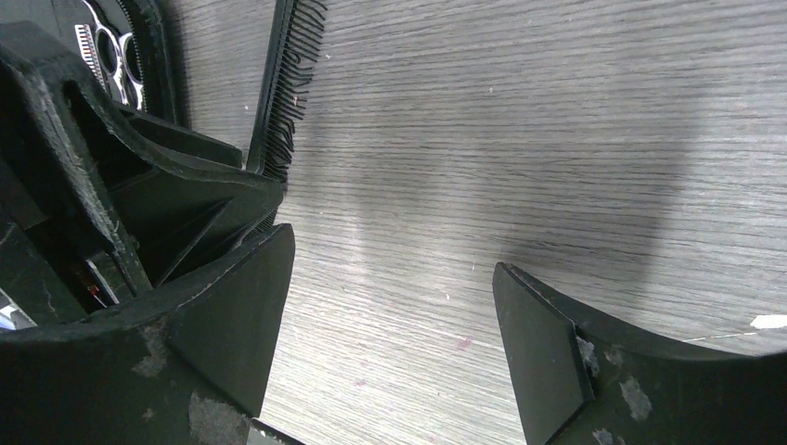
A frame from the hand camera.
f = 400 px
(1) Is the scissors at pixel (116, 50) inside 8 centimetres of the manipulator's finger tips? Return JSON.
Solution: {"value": false}
